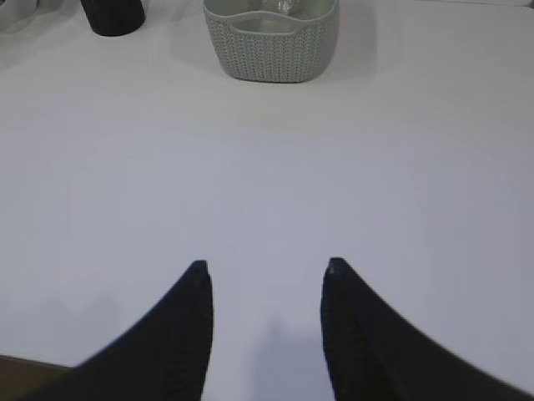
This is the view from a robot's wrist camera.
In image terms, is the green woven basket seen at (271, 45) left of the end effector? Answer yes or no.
no
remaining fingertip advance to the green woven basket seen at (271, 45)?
38.4 cm
